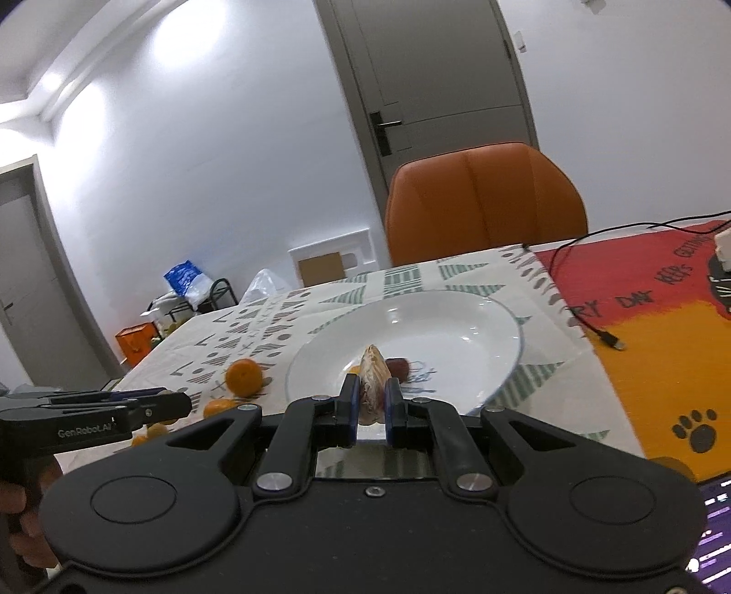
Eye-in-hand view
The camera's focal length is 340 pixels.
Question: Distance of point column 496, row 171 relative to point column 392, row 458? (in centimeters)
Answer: Around 71.3 cm.

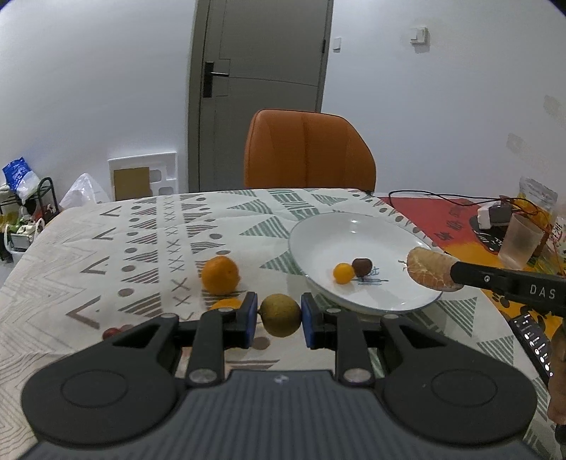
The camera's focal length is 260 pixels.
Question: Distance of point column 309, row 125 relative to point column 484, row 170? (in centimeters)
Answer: Around 63.4 cm.

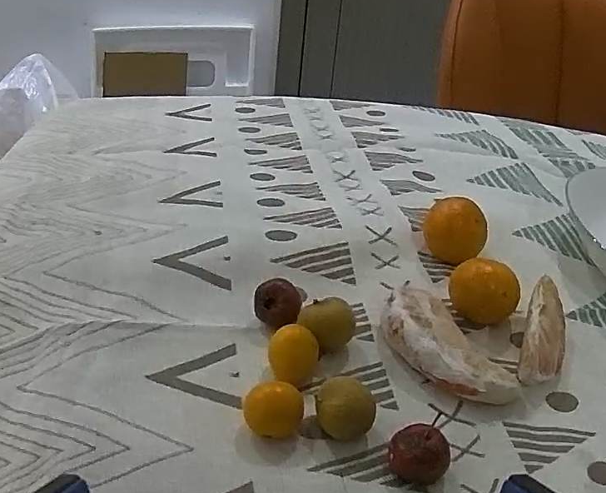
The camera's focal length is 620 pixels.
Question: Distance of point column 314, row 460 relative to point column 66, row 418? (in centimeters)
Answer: Around 10.7 cm.

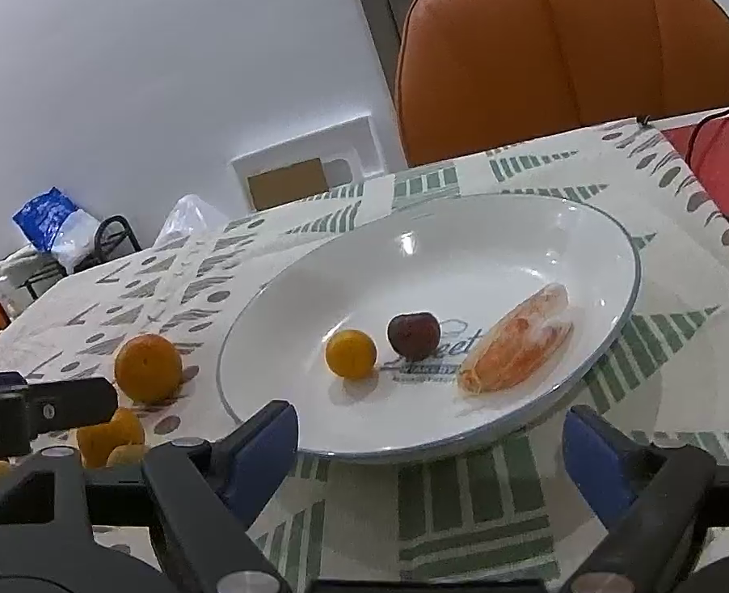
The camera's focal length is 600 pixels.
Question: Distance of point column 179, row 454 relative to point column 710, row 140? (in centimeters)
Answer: Around 47.2 cm.

